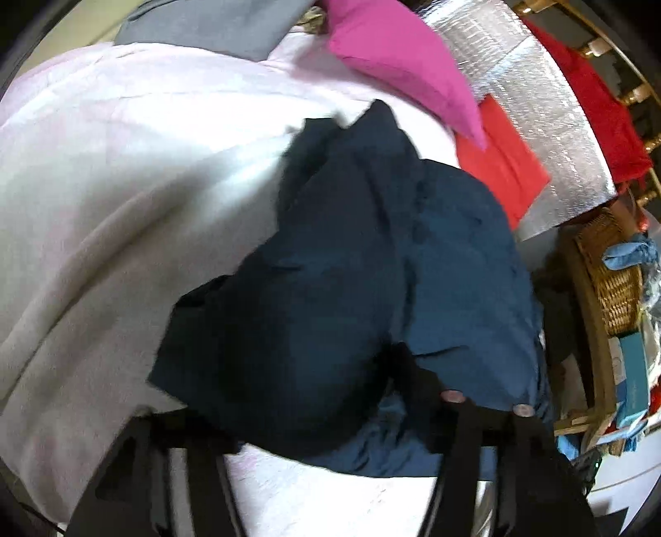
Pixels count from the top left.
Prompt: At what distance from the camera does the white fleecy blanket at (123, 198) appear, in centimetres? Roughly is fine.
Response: I'd estimate 11 centimeters.

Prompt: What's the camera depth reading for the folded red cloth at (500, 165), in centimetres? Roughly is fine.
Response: The folded red cloth at (500, 165) sits about 61 centimeters away.

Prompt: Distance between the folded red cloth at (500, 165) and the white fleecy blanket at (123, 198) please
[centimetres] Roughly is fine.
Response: roughly 90 centimeters

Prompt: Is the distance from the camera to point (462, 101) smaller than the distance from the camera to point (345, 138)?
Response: no

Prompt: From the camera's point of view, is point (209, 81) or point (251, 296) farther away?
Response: It would be point (209, 81).

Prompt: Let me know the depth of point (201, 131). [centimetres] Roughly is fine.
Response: It's about 15 centimeters away.

